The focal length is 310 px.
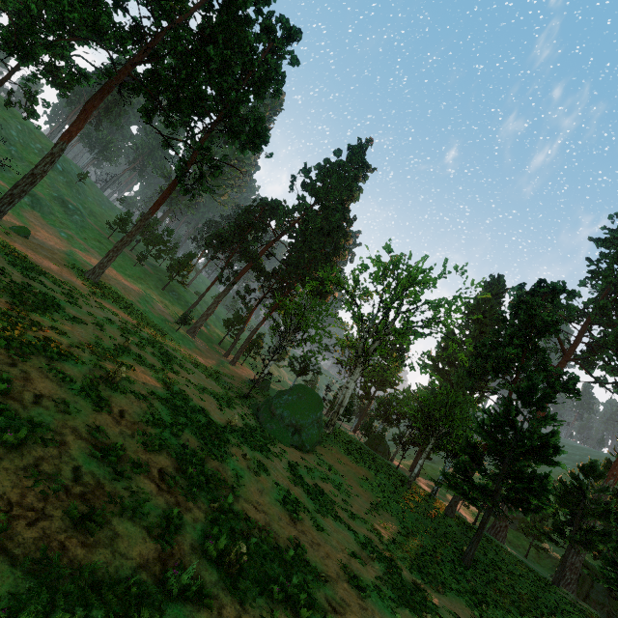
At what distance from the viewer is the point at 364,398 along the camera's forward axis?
6203 cm

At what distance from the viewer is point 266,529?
1156cm

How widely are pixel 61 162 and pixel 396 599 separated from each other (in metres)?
81.2

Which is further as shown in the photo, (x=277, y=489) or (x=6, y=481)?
(x=277, y=489)

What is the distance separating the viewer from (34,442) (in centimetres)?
737

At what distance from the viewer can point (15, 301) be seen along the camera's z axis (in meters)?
14.1

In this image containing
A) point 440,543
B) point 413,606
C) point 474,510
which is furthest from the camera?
point 474,510

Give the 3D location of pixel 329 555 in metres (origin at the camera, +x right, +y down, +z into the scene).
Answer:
(0.85, 10.11, 12.66)

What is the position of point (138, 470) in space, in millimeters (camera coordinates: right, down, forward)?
(-5106, 4846, 9258)

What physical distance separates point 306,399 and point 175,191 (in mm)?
66222

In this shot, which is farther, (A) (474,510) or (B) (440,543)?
(A) (474,510)

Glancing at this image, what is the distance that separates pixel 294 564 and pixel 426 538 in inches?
642

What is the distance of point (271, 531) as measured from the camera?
11547 millimetres

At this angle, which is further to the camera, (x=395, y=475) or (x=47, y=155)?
(x=395, y=475)

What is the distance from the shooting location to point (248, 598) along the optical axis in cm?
768

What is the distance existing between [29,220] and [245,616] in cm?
4508

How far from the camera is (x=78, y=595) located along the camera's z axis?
5.04 meters

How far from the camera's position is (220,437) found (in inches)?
628

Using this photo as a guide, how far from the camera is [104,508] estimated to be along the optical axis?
7113 mm

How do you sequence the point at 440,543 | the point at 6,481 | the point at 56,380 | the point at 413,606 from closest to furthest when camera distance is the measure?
the point at 6,481, the point at 56,380, the point at 413,606, the point at 440,543

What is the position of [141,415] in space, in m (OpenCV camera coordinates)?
(-6.74, 4.29, 12.43)

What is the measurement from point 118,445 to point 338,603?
8620 mm

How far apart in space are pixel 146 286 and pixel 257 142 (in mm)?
29076
